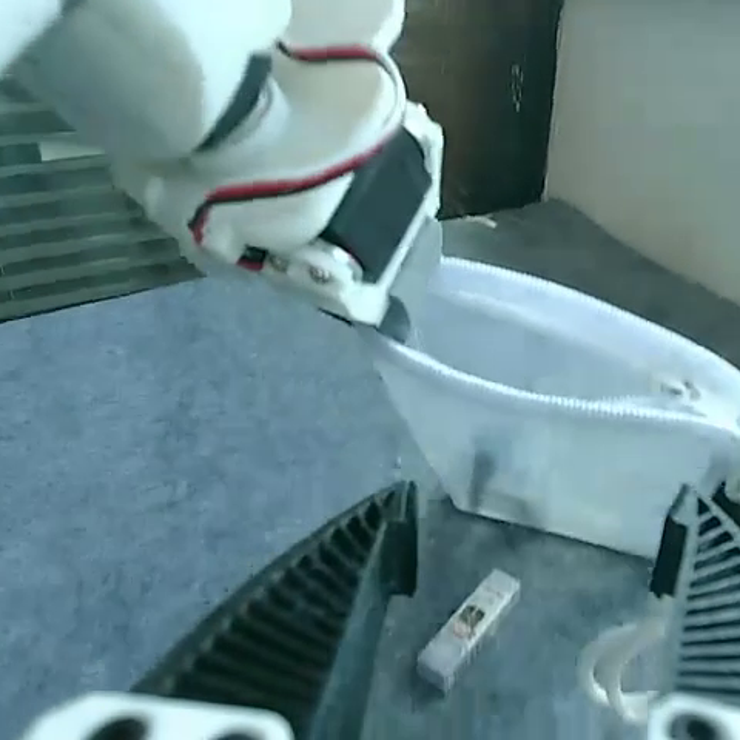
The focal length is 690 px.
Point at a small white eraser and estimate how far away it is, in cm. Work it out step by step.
Position in the image: (469, 626)
Opposite edges: (427, 680), (507, 574)
Apparent size = sqrt((507 - 427)^2 + (680 - 574)^2) = 133 px
Physical size: about 6.0 cm
Distance = focal length * physical size / apparent size = 690 * 6.0 / 133 = 31.1 cm
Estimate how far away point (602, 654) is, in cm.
30.9
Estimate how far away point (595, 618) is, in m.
0.323
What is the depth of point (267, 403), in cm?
46.1
